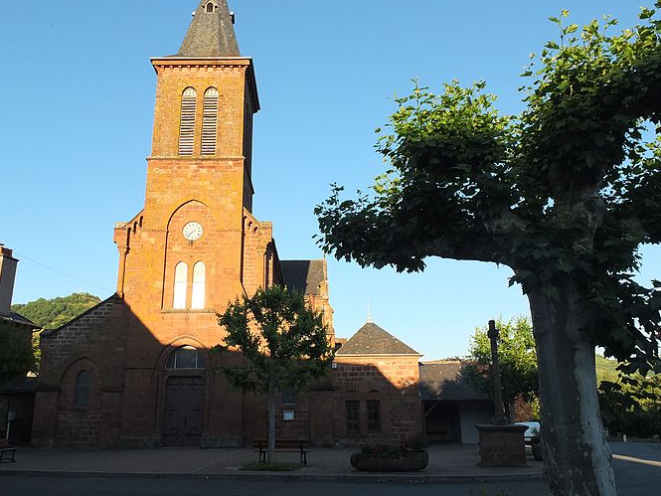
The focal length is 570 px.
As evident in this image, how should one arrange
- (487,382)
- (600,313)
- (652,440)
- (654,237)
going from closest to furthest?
(600,313), (654,237), (487,382), (652,440)

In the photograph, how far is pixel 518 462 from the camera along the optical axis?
59.9ft

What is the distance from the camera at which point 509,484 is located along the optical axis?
15007 mm

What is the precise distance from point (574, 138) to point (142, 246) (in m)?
24.1

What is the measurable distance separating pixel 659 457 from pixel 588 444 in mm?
23330

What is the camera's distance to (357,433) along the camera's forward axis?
28470mm

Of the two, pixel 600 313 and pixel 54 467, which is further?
pixel 54 467

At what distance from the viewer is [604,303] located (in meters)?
7.59

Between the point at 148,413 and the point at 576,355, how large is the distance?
2241 centimetres

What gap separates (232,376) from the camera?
2035cm

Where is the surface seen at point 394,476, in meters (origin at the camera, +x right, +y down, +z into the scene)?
(1.78, 6.41, 16.02)

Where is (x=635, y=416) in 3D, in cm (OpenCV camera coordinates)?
(444, 246, 839)

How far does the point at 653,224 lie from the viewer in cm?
932

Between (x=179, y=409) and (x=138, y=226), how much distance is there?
9.46 meters

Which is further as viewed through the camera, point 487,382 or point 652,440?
point 652,440

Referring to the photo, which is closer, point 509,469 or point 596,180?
point 596,180

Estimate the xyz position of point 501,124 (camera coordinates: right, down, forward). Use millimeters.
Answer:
(2947, -2129, 9828)

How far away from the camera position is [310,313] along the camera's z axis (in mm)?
20252

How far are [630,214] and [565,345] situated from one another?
2.64 meters

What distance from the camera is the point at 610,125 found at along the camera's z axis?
839cm

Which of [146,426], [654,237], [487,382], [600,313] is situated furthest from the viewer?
[487,382]

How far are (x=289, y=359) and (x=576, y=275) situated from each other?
42.2 ft

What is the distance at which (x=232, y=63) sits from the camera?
104ft
